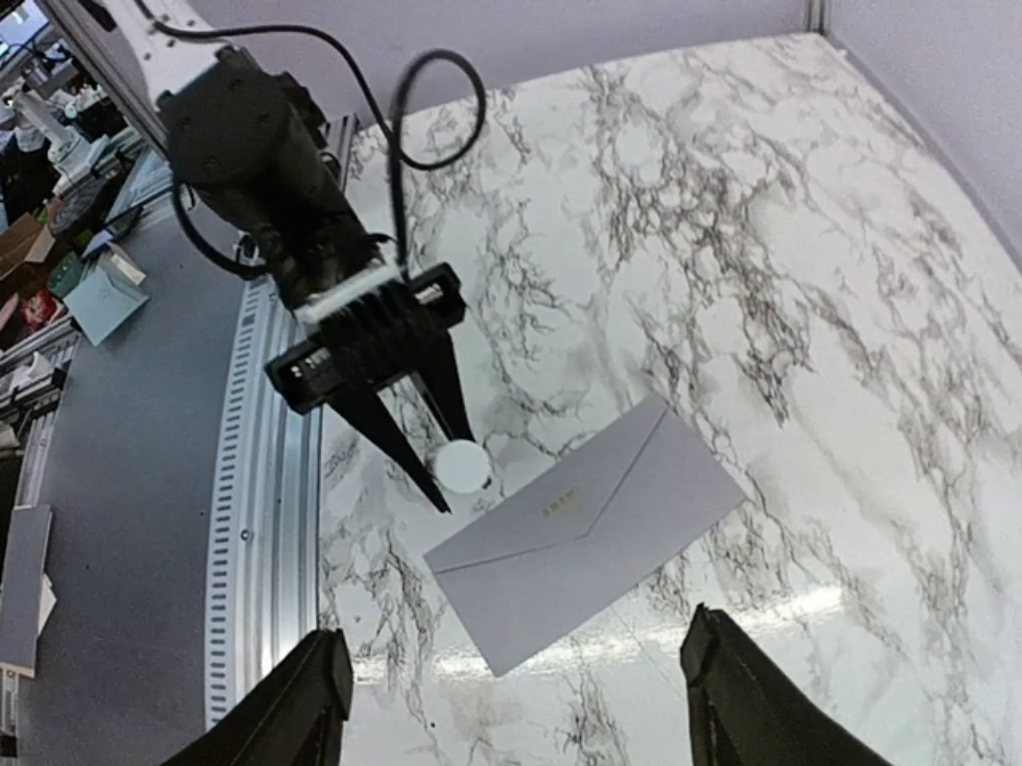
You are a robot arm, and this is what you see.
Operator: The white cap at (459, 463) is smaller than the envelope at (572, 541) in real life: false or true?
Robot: true
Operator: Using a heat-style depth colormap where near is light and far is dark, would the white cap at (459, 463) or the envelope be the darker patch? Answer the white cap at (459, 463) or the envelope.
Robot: the envelope
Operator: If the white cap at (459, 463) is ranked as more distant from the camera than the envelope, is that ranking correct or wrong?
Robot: wrong
